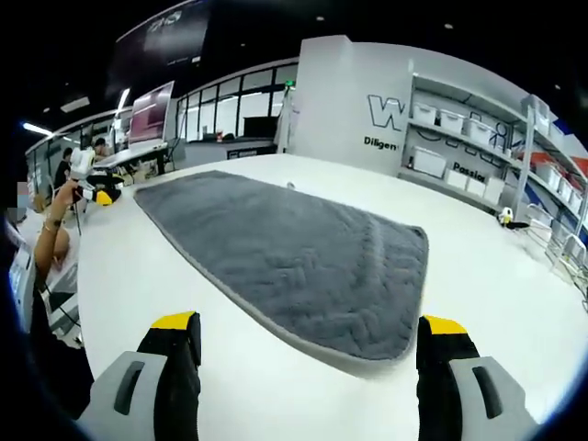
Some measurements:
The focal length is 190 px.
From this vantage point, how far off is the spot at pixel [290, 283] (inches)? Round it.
Close to 8 inches.

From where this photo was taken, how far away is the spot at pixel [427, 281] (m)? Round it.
0.23 metres or so.

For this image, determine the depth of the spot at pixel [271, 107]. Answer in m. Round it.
Approximately 3.41 metres.

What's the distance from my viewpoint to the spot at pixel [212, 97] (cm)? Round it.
406 centimetres.

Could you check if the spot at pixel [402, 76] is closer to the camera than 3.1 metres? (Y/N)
Y.

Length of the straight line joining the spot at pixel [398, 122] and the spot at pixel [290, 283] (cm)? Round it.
Approximately 273 centimetres.

